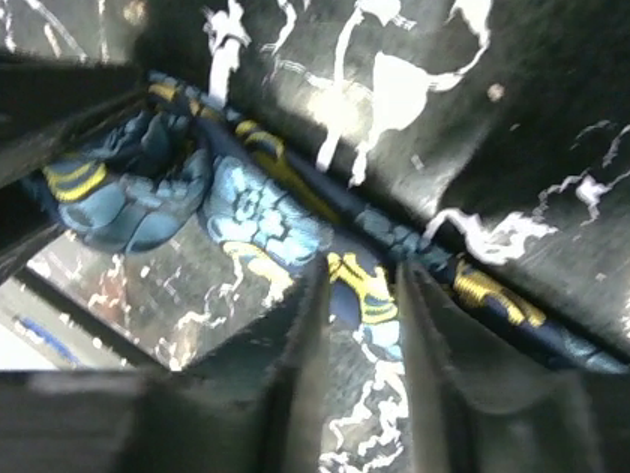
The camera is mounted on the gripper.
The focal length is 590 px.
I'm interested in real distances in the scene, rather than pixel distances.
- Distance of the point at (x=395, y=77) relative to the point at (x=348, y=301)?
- 6.9 centimeters
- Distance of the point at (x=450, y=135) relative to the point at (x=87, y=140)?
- 9.4 centimeters
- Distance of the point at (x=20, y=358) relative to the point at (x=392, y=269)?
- 48.2 centimeters
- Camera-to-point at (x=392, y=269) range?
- 15.4 centimeters
